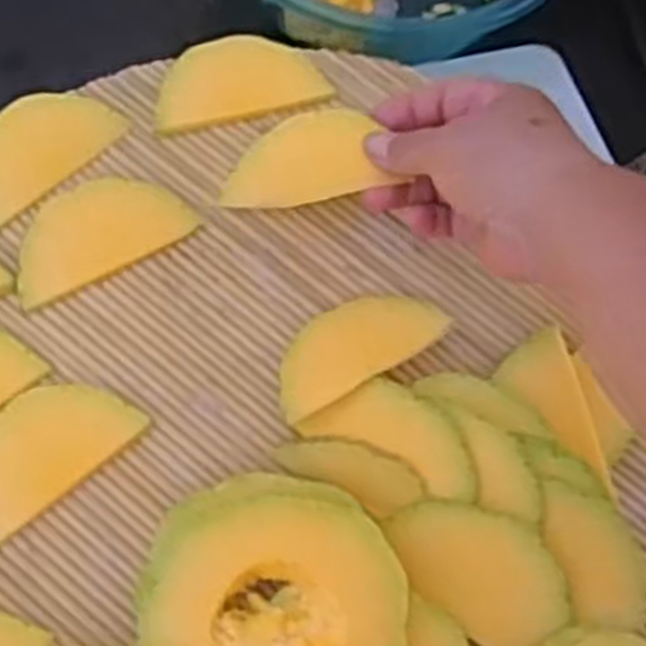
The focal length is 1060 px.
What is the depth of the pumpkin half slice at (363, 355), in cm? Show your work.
Edge pixels: (282, 412), (448, 315)
True size ≈ 9.1 cm
Apparent size = sqrt((448 - 282)^2 + (412 - 315)^2) = 192 px
Distance from the camera = focal length * true size / apparent size = 1060 * 9.1 / 192 = 50.2 cm
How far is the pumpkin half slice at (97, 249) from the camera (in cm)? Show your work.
Edge pixels: (19, 300), (195, 211)
True size ≈ 10.0 cm
Apparent size = sqrt((195 - 19)^2 + (300 - 211)^2) = 197 px
Distance from the camera = focal length * true size / apparent size = 1060 * 10.0 / 197 = 53.8 cm
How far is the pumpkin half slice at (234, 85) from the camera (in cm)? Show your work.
Edge pixels: (155, 122), (331, 84)
True size ≈ 9.5 cm
Apparent size = sqrt((331 - 155)^2 + (122 - 84)^2) = 180 px
Distance from the camera = focal length * true size / apparent size = 1060 * 9.5 / 180 = 55.9 cm
